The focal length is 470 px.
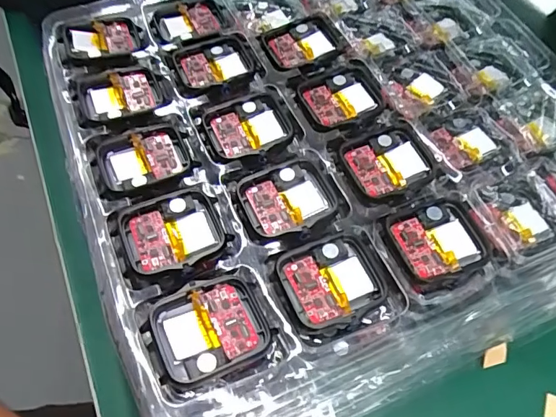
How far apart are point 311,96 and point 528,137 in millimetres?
124

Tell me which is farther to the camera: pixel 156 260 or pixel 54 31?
pixel 54 31

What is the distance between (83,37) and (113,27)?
0.018m

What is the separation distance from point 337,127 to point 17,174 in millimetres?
1096

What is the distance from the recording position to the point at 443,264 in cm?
20.9

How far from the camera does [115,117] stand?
249 mm

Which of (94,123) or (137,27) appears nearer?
(94,123)

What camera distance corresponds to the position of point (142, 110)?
253 millimetres

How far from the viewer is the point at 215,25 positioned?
293 millimetres

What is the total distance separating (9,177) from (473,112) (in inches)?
45.30

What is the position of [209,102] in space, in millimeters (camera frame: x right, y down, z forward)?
(-37, -58, 254)

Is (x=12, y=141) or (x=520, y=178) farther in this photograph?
(x=12, y=141)

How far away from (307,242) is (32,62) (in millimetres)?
384

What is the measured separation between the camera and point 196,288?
19.3cm

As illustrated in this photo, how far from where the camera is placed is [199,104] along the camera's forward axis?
0.255 metres

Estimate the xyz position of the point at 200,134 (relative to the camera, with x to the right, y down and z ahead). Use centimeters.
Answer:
(-4.1, -3.9, 24.6)

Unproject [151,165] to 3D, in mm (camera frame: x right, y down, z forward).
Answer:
(-63, -21, 234)

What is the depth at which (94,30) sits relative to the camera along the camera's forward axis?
0.283 metres

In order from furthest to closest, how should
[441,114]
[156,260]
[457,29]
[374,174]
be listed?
[457,29] → [441,114] → [374,174] → [156,260]

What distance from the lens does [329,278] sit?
0.203 meters

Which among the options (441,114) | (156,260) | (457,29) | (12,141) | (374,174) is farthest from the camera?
(12,141)

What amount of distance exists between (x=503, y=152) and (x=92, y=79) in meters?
0.229

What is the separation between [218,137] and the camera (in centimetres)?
24.4
